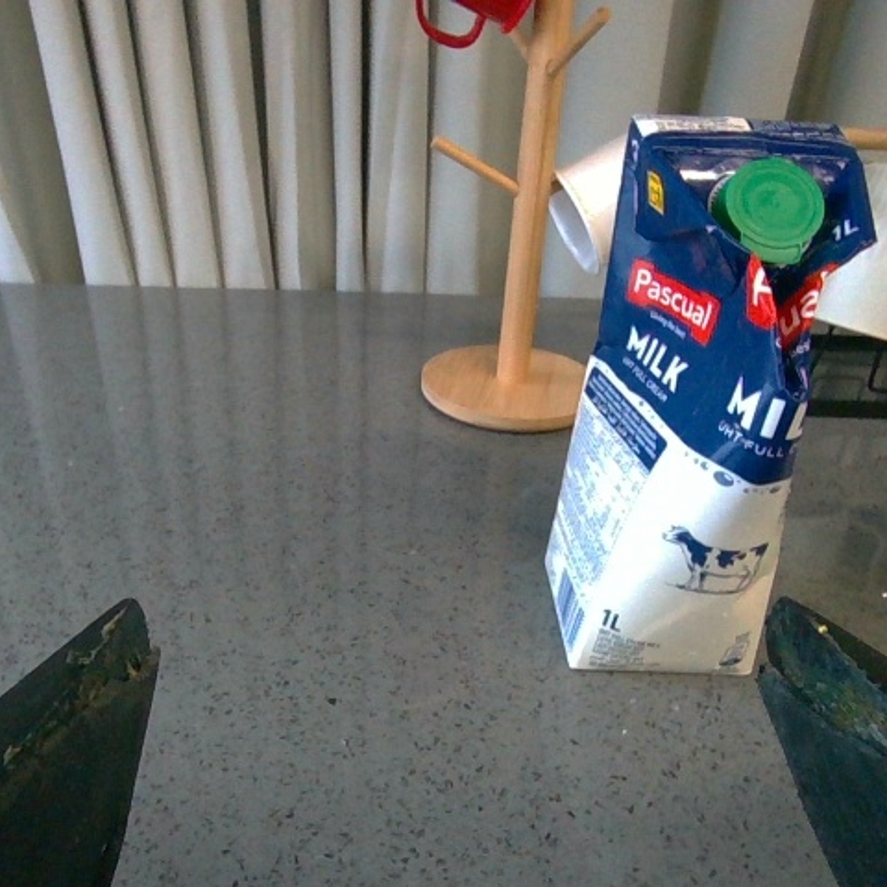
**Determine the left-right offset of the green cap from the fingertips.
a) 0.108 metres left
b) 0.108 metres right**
b

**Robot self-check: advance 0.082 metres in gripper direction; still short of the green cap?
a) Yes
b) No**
a

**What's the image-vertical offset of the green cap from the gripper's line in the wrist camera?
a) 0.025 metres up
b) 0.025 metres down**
a

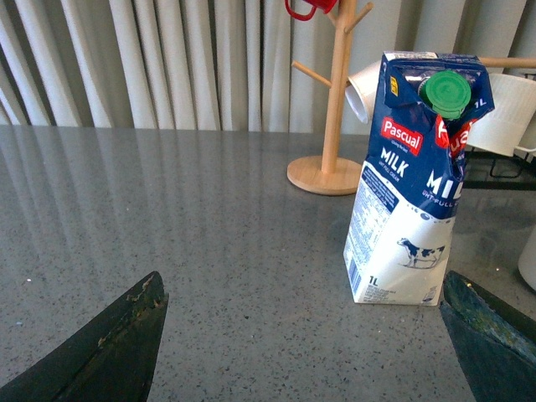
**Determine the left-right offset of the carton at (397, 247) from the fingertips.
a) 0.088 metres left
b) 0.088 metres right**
b

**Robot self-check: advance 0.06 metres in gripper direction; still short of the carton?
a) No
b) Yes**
b

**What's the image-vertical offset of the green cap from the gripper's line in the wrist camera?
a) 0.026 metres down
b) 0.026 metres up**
b

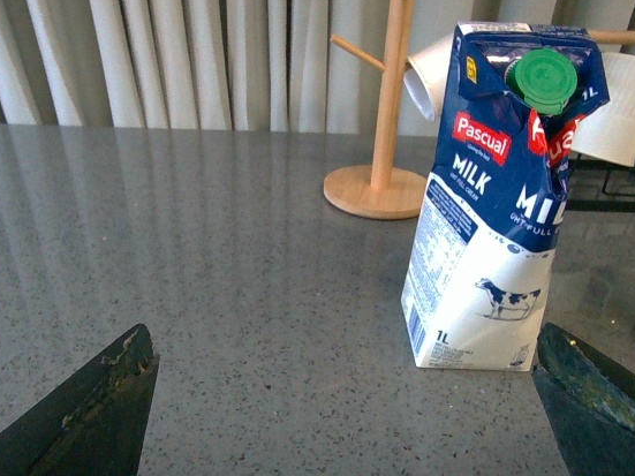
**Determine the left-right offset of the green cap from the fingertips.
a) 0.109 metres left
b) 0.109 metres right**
b

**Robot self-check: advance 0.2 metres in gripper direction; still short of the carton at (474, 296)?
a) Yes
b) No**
b

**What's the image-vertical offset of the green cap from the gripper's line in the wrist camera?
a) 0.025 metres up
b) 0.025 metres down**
a

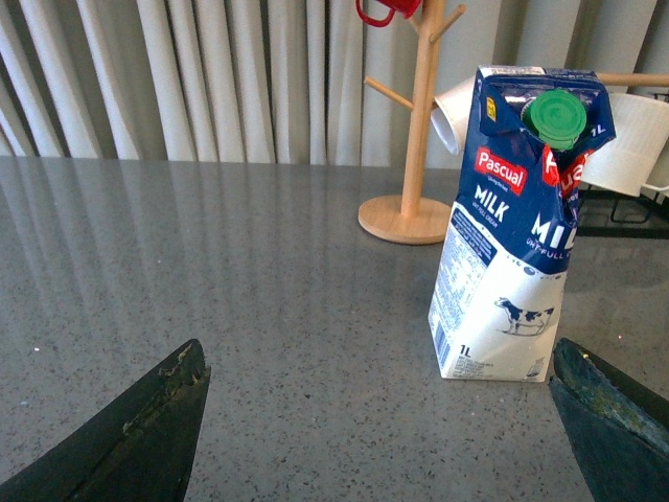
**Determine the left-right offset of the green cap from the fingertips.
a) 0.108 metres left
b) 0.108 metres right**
b

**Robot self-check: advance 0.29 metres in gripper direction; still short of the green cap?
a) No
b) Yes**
a

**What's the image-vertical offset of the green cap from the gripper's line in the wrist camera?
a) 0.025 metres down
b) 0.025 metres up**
b

